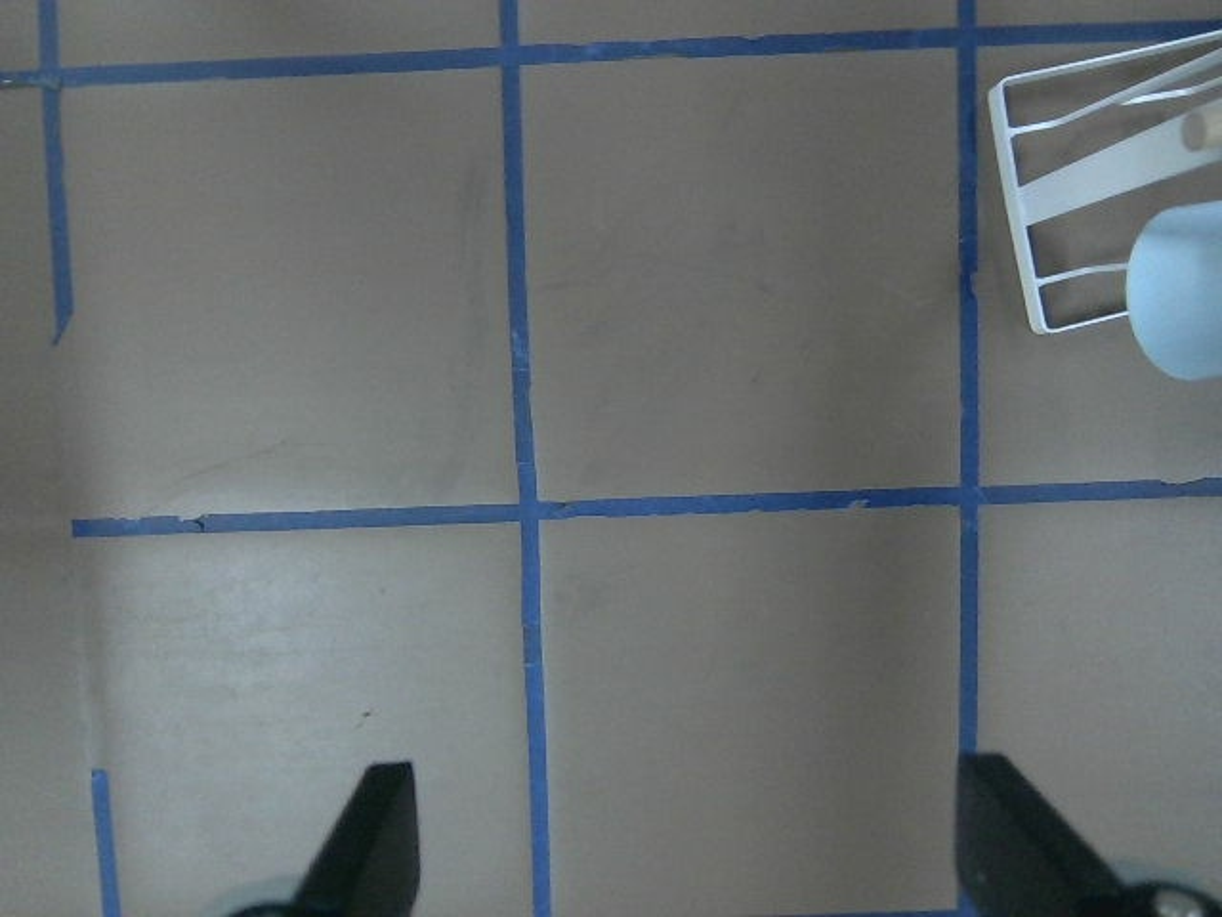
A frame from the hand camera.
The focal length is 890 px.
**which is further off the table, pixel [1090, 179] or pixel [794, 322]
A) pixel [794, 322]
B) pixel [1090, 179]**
B

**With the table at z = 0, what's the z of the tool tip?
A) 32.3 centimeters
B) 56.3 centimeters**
A

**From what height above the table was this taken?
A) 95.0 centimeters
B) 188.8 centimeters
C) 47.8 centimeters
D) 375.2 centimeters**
C

